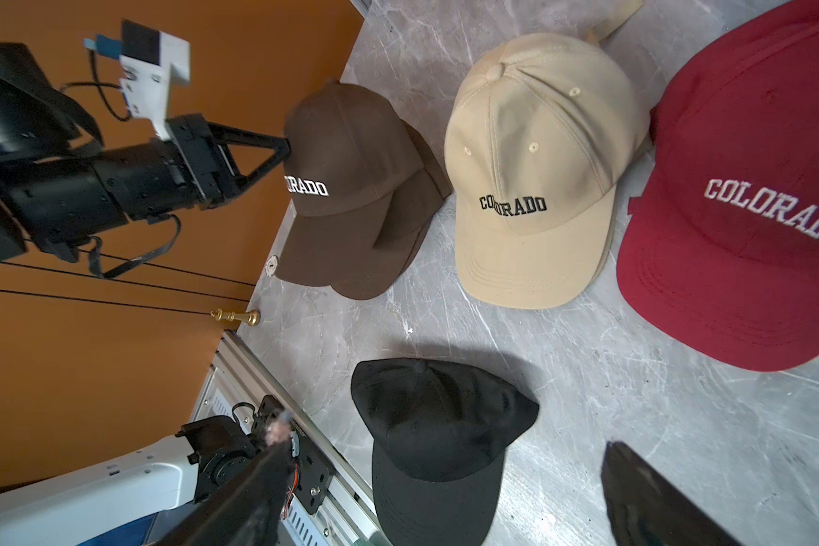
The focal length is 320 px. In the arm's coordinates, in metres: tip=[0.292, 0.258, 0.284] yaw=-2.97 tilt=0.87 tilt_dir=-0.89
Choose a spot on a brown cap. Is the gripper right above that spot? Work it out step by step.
Brown cap: at (355, 171)
Where the gripper would land: (582, 401)
Offset right in the image ≈ -0.192 m
Offset up in the image ≈ 0.224 m
Image right, in the arm's axes = (cos(yaw), sin(yaw)) = (cos(-2.97), sin(-2.97)) = (-0.985, -0.171)
Image up, in the arm's axes = (-sin(yaw), cos(yaw)) = (0.171, -0.985)
Move = offset right * image right + offset up * image up = -0.192 * (-0.985, -0.171) + 0.224 * (0.171, -0.985) = (0.227, -0.188) m
Goal = tip + move = (0.292, 0.258) + (0.227, -0.188) = (0.519, 0.070) m
Distance to move = sqrt(0.227^2 + (-0.188)^2) = 0.295 m
Lined up (within 0.02 m)? 0.295 >= 0.02, so no
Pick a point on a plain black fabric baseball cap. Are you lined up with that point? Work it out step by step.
Plain black fabric baseball cap: at (443, 414)
Where the gripper would land: (582, 401)
Offset right in the image ≈ -0.117 m
Offset up in the image ≈ -0.012 m
Image right, in the arm's axes = (cos(yaw), sin(yaw)) = (cos(-2.97), sin(-2.97)) = (-0.985, -0.171)
Image up, in the arm's axes = (-sin(yaw), cos(yaw)) = (0.171, -0.985)
Move = offset right * image right + offset up * image up = -0.117 * (-0.985, -0.171) + (-0.012) * (0.171, -0.985) = (0.113, 0.032) m
Goal = tip + move = (0.292, 0.258) + (0.113, 0.032) = (0.405, 0.290) m
Distance to move = sqrt(0.113^2 + 0.032^2) = 0.117 m
Lined up (within 0.02 m)? 0.117 >= 0.02, so no
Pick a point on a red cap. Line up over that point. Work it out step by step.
Red cap: at (767, 238)
Where the gripper would land: (582, 401)
Offset right in the image ≈ 0.141 m
Offset up in the image ≈ 0.111 m
Image right, in the arm's axes = (cos(yaw), sin(yaw)) = (cos(-2.97), sin(-2.97)) = (-0.985, -0.171)
Image up, in the arm's axes = (-sin(yaw), cos(yaw)) = (0.171, -0.985)
Move = offset right * image right + offset up * image up = 0.141 * (-0.985, -0.171) + 0.111 * (0.171, -0.985) = (-0.120, -0.133) m
Goal = tip + move = (0.292, 0.258) + (-0.120, -0.133) = (0.172, 0.125) m
Distance to move = sqrt((-0.120)^2 + (-0.133)^2) = 0.179 m
Lined up before moving (within 0.02 m)? 0.179 >= 0.02, so no
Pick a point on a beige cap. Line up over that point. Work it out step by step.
Beige cap: at (548, 123)
Where the gripper would land: (582, 401)
Offset right in the image ≈ 0.009 m, ignoring height (the point only appears left of the landing spot because of the viewpoint)
Offset up in the image ≈ 0.224 m
Image right, in the arm's axes = (cos(yaw), sin(yaw)) = (cos(-2.97), sin(-2.97)) = (-0.985, -0.171)
Image up, in the arm's axes = (-sin(yaw), cos(yaw)) = (0.171, -0.985)
Move = offset right * image right + offset up * image up = 0.009 * (-0.985, -0.171) + 0.224 * (0.171, -0.985) = (0.029, -0.222) m
Goal = tip + move = (0.292, 0.258) + (0.029, -0.222) = (0.321, 0.036) m
Distance to move = sqrt(0.029^2 + (-0.222)^2) = 0.224 m
Lined up before moving (within 0.02 m)? 0.224 >= 0.02, so no
